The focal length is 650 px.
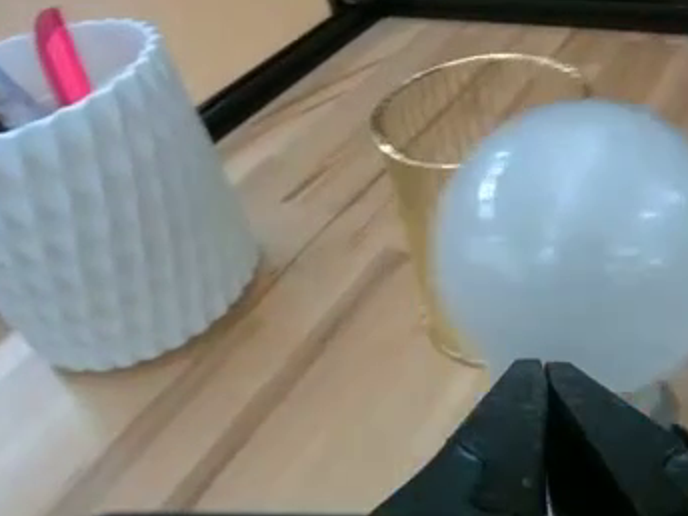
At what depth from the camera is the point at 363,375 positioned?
276 mm

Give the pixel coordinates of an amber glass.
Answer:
(479, 133)

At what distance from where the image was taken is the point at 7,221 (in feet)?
0.847

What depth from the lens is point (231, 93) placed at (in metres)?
0.508

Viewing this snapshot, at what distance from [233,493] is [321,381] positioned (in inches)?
2.23

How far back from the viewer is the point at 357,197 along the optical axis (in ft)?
1.256

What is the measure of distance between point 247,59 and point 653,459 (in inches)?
23.04

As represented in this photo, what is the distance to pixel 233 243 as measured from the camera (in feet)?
1.046

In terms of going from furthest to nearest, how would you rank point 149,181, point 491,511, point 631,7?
point 631,7 > point 149,181 > point 491,511

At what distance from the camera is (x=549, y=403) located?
0.277ft

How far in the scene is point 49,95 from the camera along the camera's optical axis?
0.315 metres

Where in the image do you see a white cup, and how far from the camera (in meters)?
(71, 193), 0.257 meters

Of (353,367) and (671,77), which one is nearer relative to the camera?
(353,367)

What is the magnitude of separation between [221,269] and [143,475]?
0.309 feet

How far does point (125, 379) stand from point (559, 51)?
363 millimetres

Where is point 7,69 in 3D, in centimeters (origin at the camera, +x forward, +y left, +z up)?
(31.9, 14.6, 8.3)

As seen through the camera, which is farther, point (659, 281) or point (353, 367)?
point (353, 367)

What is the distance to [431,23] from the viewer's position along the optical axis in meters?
0.561

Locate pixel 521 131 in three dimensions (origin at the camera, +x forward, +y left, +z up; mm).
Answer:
(121, -34, 24)
